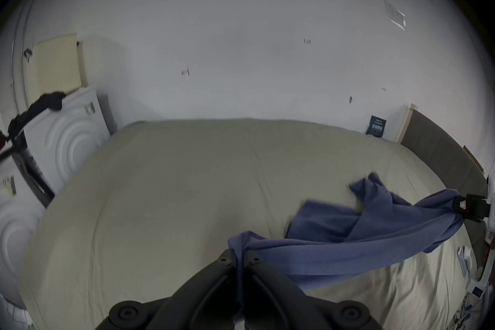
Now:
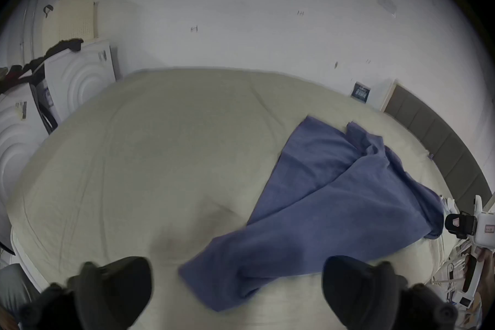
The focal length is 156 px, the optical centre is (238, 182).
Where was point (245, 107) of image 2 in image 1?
[255, 212]
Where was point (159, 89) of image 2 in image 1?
[149, 164]
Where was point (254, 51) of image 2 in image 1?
[259, 93]
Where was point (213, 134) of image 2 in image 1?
hidden
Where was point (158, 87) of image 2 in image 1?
[149, 159]
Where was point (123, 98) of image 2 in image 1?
[109, 176]
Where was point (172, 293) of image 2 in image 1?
out of view
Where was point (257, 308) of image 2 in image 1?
out of view
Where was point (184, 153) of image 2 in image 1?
hidden
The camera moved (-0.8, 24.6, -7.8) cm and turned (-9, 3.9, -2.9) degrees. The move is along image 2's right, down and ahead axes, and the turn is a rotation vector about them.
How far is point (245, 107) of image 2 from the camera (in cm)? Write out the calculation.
Match in image 1: (255, 212)
Lens distortion: too large to triangulate
Depth by eye ≈ 44.3 cm
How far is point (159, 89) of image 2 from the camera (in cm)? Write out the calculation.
Match in image 1: (149, 164)
Lens distortion: too large to triangulate
Depth by eye ≈ 54.1 cm
